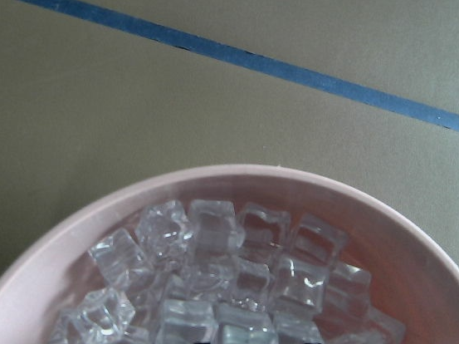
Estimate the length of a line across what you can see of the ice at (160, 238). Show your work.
Physical size ~ 2.3 cm
Opposite edges: (142, 248), (190, 224)
Apparent size = sqrt((190 - 142)**2 + (248 - 224)**2) = 54 px
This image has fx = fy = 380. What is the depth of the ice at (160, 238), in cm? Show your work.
Distance = focal length * physical size / apparent size = 380 * 2.3 / 54 = 16.2 cm
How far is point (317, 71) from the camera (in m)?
0.234
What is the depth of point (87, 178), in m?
0.222
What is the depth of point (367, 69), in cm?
23.7
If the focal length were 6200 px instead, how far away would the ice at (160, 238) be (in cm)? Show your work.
Distance = focal length * physical size / apparent size = 6200 * 2.3 / 54 = 264.1 cm
